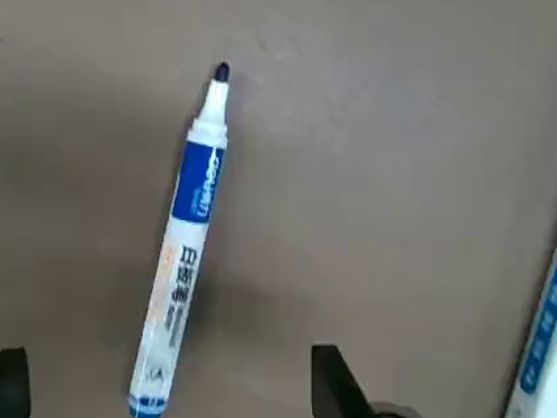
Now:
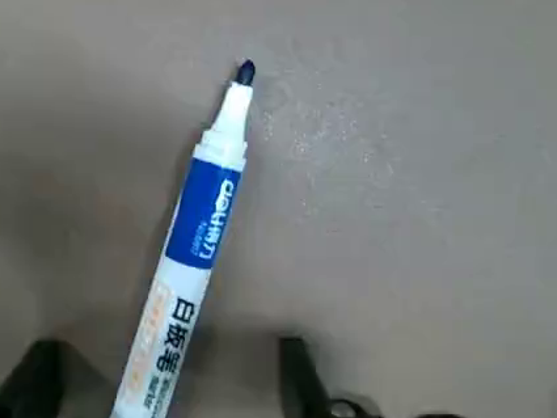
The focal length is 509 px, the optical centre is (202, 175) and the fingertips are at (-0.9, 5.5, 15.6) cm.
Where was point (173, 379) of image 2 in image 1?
[185, 307]
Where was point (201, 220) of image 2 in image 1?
[196, 187]
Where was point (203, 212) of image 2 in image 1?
[198, 181]
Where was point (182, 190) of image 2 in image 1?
[181, 165]
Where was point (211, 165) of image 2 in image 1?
[201, 145]
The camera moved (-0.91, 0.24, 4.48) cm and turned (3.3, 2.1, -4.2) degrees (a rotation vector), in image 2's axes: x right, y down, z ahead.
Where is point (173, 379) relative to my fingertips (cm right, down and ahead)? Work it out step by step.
In image 1: (185, 307)
Lens distortion: small
Corrected for the turn = (185, 307) rotated by (-3.3, -2.1, 4.2) degrees = (155, 337)
Shift in y = 337 − 379 = -42 px
Pixels from centre = 337 − 175 = 162 px
Depth = (focal length × move down − pixels from centre × move ahead) / shift = (509 × 0.24 − 162 × 4.48) / (-42) = (122.16 − 725.76) / (-42) = -603.6 / (-42) = 14.4 cm
Right of the camera = (x − centre x) × depth / focal length = (173 − 202) × 14.4 / 509 = -0.8 cm
Down from the camera = (y − centre y) × depth / focal length = (379 − 175) × 14.4 / 509 = 5.8 cm
Offset = (right, down, depth) − fingertips = (-0.8, 5.8, 14.4) − (-0.9, 5.5, 15.6) = (0.1, 0.3, -1.2) cm
If I closed now, would that point be between the fingertips? yes
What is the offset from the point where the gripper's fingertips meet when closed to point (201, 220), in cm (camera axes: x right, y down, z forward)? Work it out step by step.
In image 1: (196, 187)
Lens distortion: small
Corrected for the turn = (196, 187) rotated by (-3.3, -2.1, 4.2) degrees = (175, 215)
Shift in x = 175 − 201 = -26 px
Pixels from centre = 175 − 202 = -27 px
Depth = (focal length × move right − pixels from centre × move ahead) / shift = (509 × (-0.91) − (-27) × 4.48) / (-26) = (-463.19 − (-120.96)) / (-26) = -342.23 / (-26) = 13.2 cm
Right of the camera = (x − centre x) × depth / focal length = (201 − 202) × 13.2 / 509 = 0.0 cm
Down from the camera = (y − centre y) × depth / focal length = (220 − 175) × 13.2 / 509 = 1.2 cm
Offset = (right, down, depth) − fingertips = (0.0, 1.2, 13.2) − (-0.9, 5.5, 15.6) = (0.9, -4.3, -2.4) cm
If I closed now, would that point be between the fingertips? no
